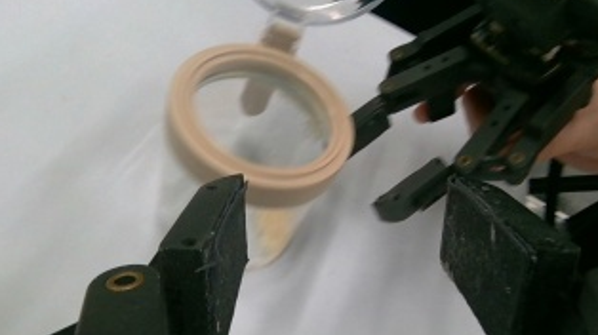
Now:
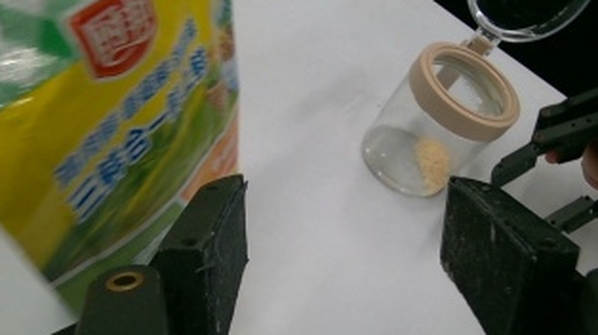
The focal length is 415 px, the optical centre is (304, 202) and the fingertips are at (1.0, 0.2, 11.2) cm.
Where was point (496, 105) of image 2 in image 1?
[323, 127]
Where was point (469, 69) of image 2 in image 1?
[279, 78]
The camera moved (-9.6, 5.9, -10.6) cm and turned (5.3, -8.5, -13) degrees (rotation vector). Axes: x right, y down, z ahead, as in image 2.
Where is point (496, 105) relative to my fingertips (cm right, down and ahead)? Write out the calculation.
In image 1: (323, 127)
Lens distortion: small
Without the rotation = (323, 127) rotated by (-5.3, 8.5, 13) degrees = (397, 178)
Shift in x = 397 - 496 = -99 px
Pixels from centre = 397 - 304 = 93 px
Depth = (focal length * move right - pixels from centre * move ahead) / shift = (415 * (-9.6) - 93 * (-10.6)) / (-99) = (-3984 - (-985.8)) / (-99) = -2998.2 / (-99) = 30.3 cm
Right of the camera = (x - centre x) * depth / focal length = (496 - 304) * 30.3 / 415 = 14.0 cm
Down from the camera = (y - centre y) * depth / focal length = (105 - 202) * 30.3 / 415 = -7.1 cm
From the fingertips = (right, down, depth) - fingertips = (14.0, -7.1, 30.3) - (1.0, 0.2, 11.2) = (13.0, -7.3, 19.1) cm
Between the fingers? no
